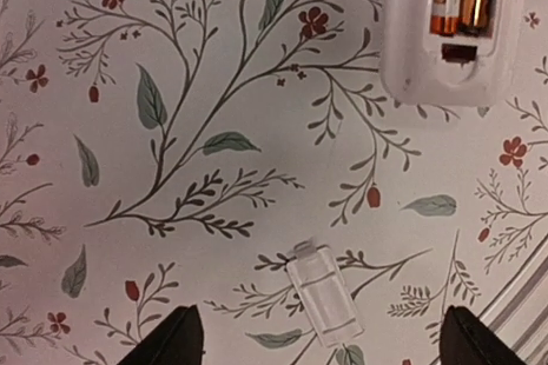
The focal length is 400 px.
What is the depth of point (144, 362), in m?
0.065
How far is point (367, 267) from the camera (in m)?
0.196
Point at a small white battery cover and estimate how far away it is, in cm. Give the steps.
Location: (315, 274)
Edges: (301, 303), (344, 282)
Span in the image = sqrt((344 - 301)**2 + (303 - 282)**2) = 48 px
True span ~ 2.4 cm
Depth = focal length * true span / span in the image = 400 * 2.4 / 48 = 20.0 cm
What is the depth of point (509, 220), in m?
0.210
